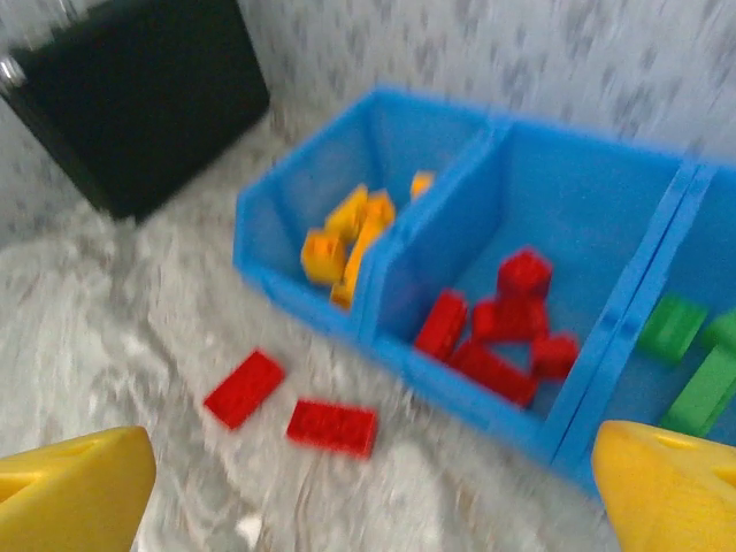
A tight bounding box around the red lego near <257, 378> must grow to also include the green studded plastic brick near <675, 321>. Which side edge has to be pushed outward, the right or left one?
Right
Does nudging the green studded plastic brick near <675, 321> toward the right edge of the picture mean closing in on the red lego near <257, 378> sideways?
No
